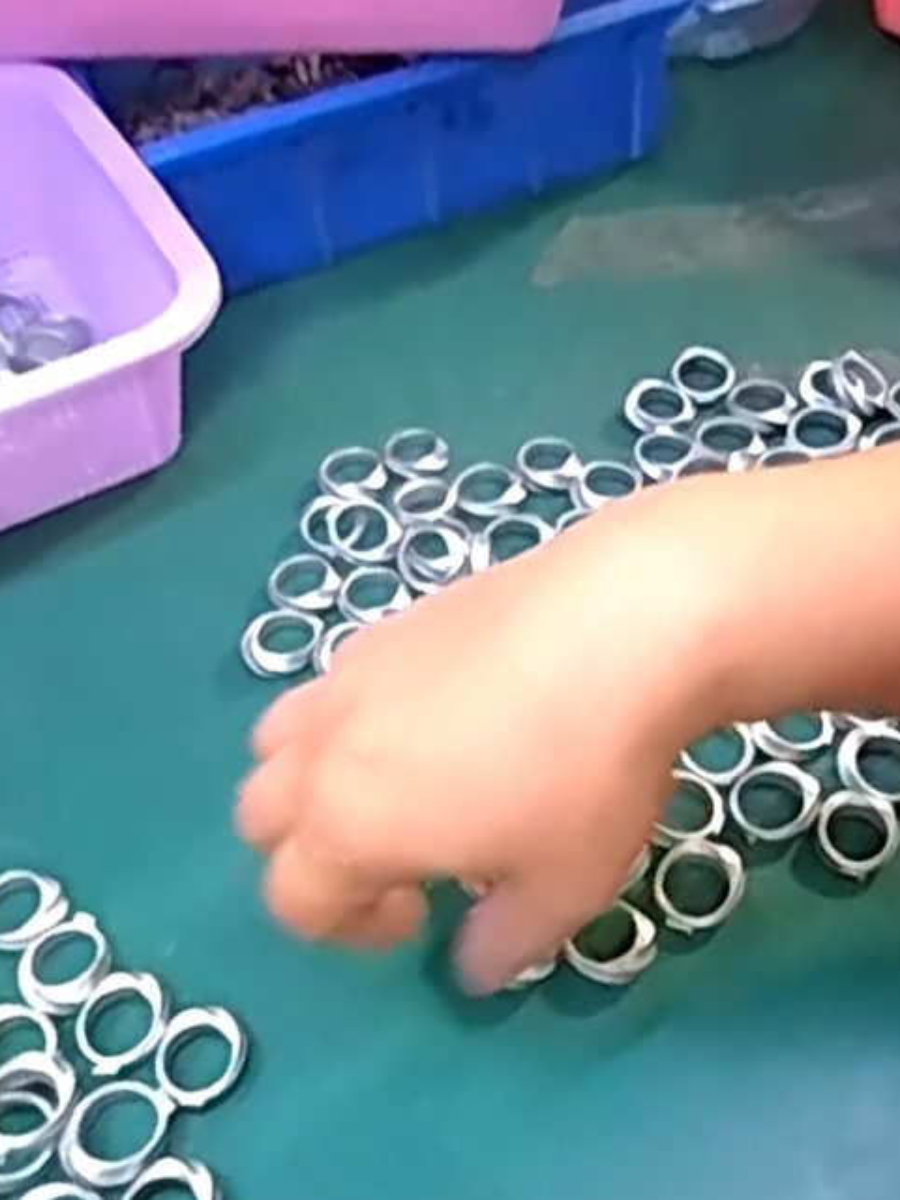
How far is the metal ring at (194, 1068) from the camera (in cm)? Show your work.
Endpoints: (200, 1007), (200, 1111)
Real size ≈ 2.6 cm
Apparent size = 1111 − 1007 = 104 px
Focal length ≈ 1320 px
Distance = focal length × real size / apparent size = 1320 × 2.6 / 104 = 33.0 cm
